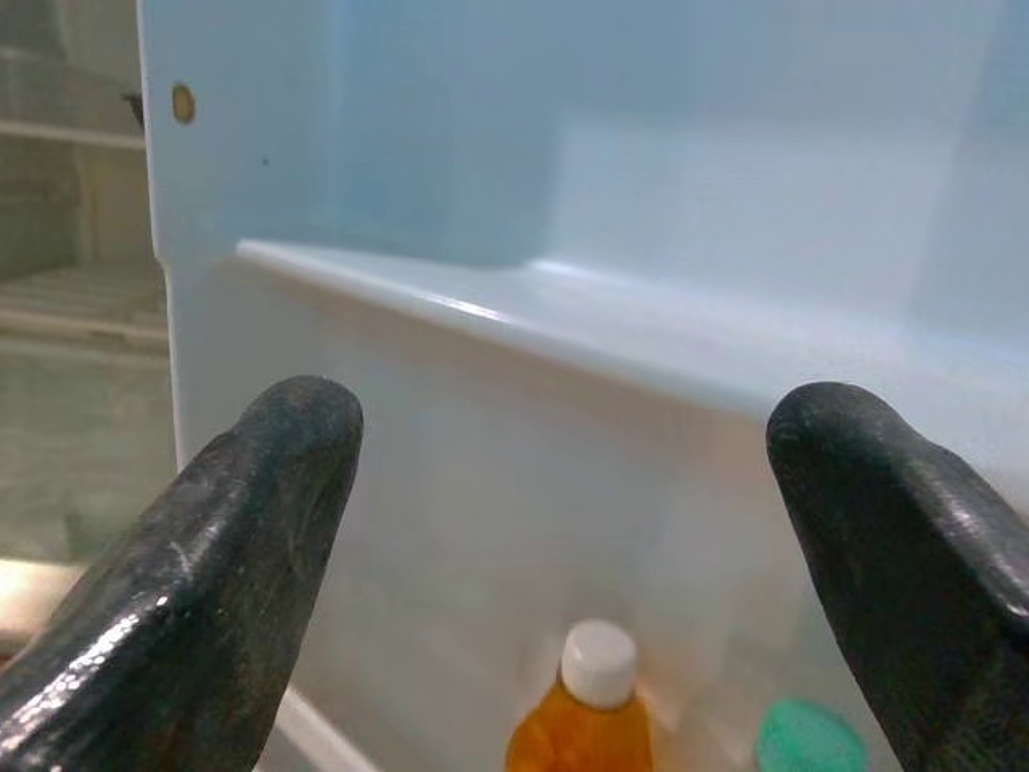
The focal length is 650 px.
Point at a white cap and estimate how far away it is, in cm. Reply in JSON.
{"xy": [598, 660], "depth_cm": 24.5}
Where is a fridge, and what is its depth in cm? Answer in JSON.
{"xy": [569, 232], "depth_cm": 23.6}
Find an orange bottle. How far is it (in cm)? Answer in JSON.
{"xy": [587, 727], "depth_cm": 24.6}
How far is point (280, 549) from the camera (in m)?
0.07
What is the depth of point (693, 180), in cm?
20.4
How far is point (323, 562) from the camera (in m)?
0.09
